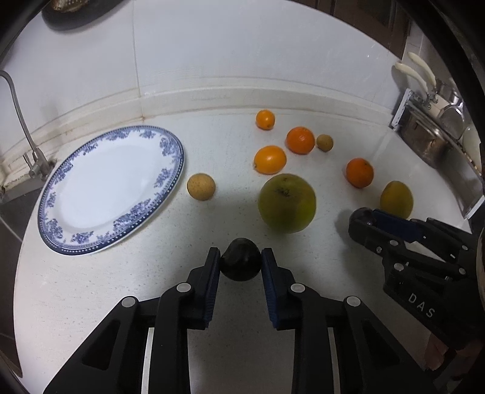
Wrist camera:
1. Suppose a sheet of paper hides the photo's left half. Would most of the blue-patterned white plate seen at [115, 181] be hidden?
Yes
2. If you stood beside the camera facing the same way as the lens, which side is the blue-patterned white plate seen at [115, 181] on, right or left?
Left
